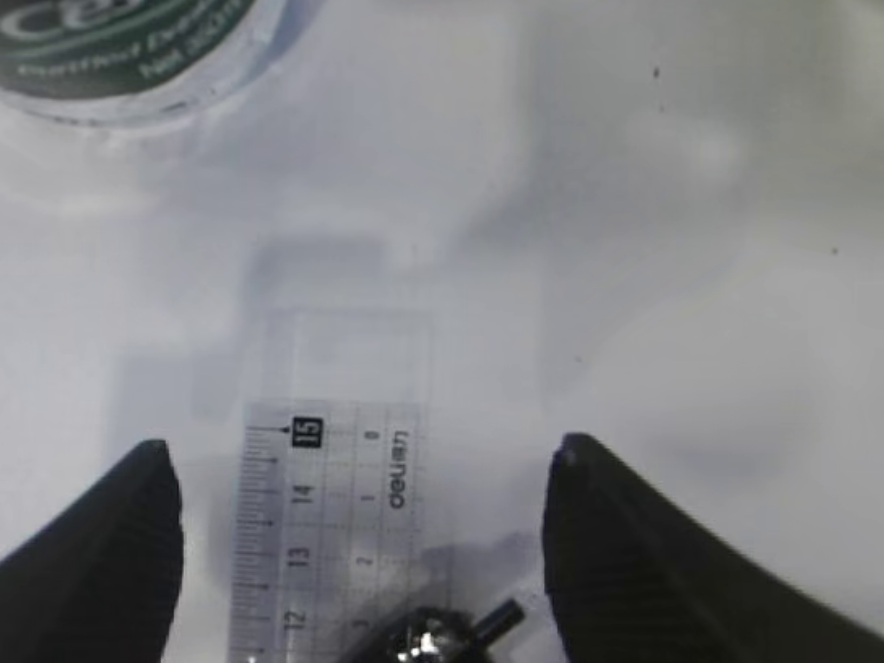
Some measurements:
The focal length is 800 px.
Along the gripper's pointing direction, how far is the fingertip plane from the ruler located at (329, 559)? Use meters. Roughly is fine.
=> Approx. 0.01 meters.
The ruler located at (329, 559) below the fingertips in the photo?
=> Yes.
